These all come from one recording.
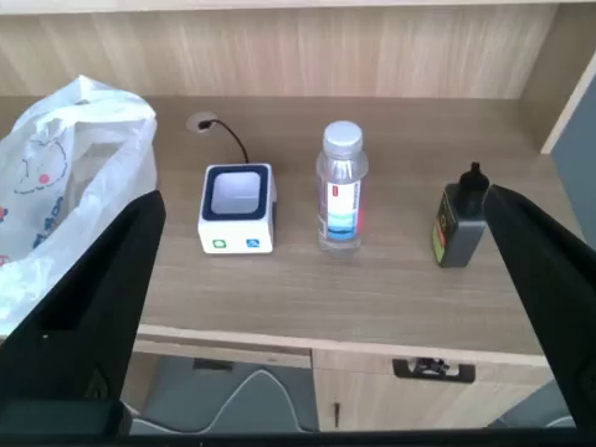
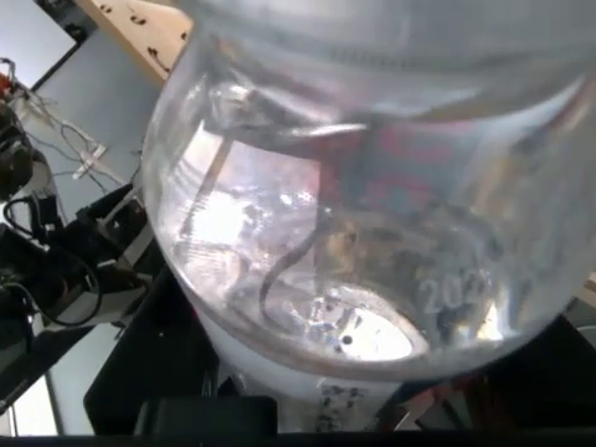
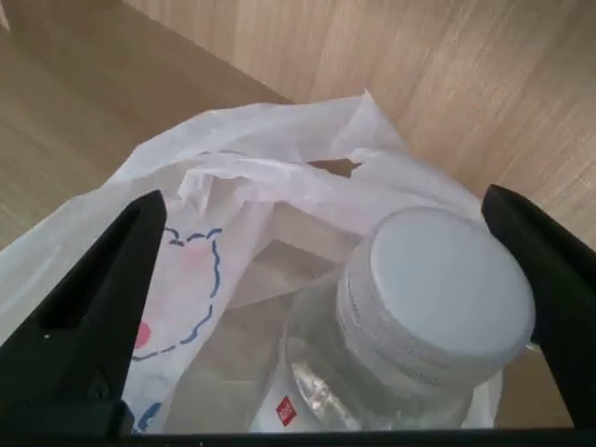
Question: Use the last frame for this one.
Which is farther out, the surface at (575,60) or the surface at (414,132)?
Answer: Given the surface at (575,60) and the surface at (414,132), the farther one from the lens is the surface at (414,132).

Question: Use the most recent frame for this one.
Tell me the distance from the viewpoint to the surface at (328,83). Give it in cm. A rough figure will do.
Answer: The surface at (328,83) sits 40 cm from the camera.

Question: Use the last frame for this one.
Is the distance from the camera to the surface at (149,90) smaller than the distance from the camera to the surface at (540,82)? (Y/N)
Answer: N

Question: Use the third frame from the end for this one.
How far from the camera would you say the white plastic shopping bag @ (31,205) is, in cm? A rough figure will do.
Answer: In camera coordinates, the white plastic shopping bag @ (31,205) has a depth of 54 cm.

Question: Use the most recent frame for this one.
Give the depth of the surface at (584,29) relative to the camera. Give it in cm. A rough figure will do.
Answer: The surface at (584,29) sits 26 cm from the camera.

